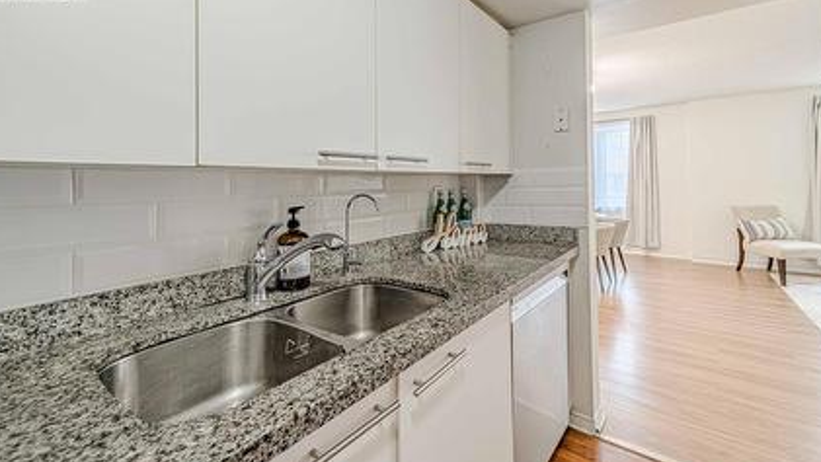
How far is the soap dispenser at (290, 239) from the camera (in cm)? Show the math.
Endpoints: (294, 206), (293, 290)
Physical size ≈ 27.5 cm
Apparent size = √((294 − 293)² + (290 − 206)²) = 84 px
Focal length ≈ 360 px
Depth = focal length × physical size ÷ apparent size = 360 × 27.5 ÷ 84 = 117.9 cm
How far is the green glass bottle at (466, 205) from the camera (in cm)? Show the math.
Endpoints: (465, 188), (463, 228)
Physical size ≈ 22.4 cm
Apparent size = √((465 − 463)² + (228 − 188)²) = 40 px
Depth = focal length × physical size ÷ apparent size = 360 × 22.4 ÷ 40 = 201.6 cm
